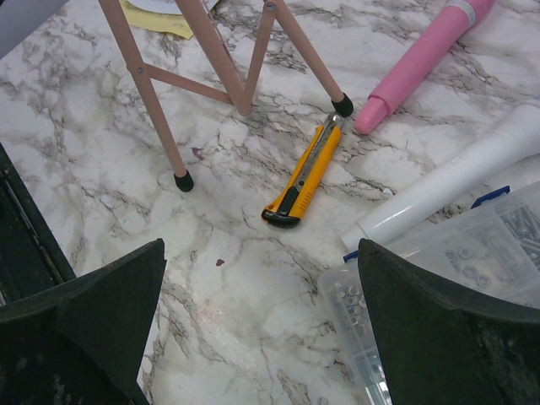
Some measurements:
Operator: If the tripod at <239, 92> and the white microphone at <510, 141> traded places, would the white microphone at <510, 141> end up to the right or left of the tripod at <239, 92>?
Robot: left
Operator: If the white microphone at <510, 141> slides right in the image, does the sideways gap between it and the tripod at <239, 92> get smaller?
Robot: no
